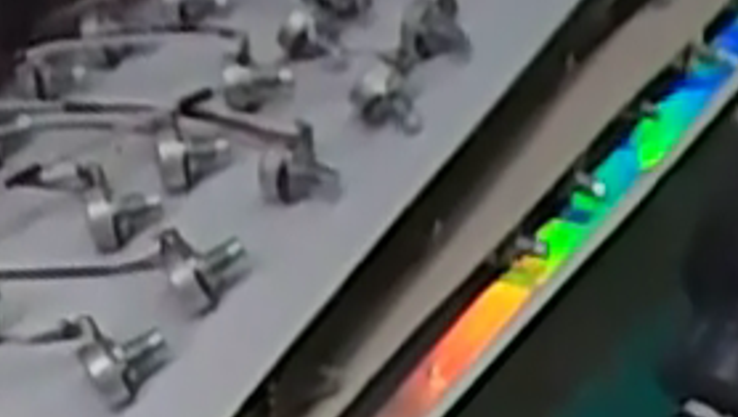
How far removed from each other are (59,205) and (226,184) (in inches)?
1.74

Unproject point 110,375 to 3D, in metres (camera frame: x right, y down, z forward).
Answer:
(-0.060, 0.039, 0.393)

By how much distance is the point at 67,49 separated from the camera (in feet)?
1.579

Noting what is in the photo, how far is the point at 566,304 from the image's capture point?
502mm

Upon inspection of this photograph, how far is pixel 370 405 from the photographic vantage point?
46.0 cm

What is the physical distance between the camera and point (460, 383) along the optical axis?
47.0 cm

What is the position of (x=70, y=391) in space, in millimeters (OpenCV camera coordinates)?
(-71, 44, 398)

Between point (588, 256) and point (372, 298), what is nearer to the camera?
point (372, 298)

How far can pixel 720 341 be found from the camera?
311 millimetres

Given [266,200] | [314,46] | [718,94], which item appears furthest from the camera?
[718,94]

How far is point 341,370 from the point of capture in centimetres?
44.8

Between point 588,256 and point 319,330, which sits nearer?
point 319,330

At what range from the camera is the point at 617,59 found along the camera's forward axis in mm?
557

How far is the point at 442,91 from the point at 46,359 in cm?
14.1

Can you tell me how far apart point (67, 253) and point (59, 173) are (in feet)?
0.074

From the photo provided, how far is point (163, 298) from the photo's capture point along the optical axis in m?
0.412

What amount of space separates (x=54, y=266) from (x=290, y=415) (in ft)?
0.239

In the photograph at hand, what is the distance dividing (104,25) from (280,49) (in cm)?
5.8

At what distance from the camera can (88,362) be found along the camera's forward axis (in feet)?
1.303

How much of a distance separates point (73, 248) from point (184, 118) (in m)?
0.046

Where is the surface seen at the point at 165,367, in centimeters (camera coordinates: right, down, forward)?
(-4.9, 3.9, 40.8)

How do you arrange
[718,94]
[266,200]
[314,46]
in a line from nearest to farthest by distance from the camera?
[266,200]
[314,46]
[718,94]

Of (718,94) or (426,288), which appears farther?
(718,94)
